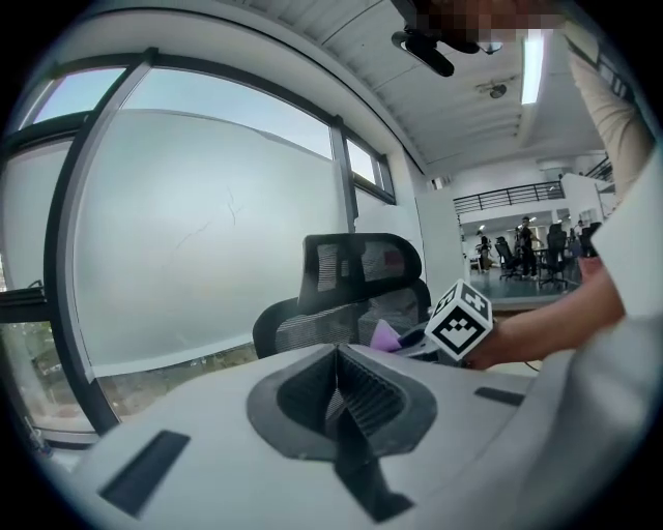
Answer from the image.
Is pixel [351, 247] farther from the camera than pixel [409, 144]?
Nope.
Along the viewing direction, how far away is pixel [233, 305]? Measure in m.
0.66 meters.
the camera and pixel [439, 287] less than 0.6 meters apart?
Nope.
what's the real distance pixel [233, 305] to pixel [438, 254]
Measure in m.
1.91 meters.
